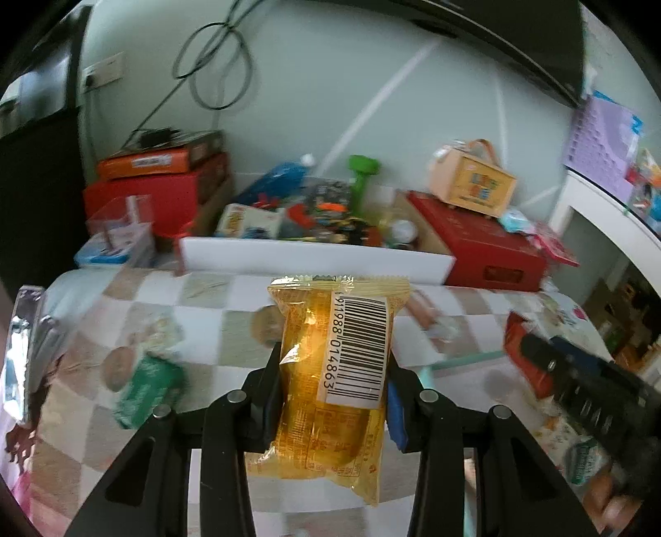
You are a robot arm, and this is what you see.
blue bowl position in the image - No blue bowl in this image
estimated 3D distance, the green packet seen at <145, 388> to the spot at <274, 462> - 148 mm
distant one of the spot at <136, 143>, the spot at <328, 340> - The spot at <136, 143>
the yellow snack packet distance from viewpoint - 85 mm
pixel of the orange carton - <471, 182>
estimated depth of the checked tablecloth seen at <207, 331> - 237 mm
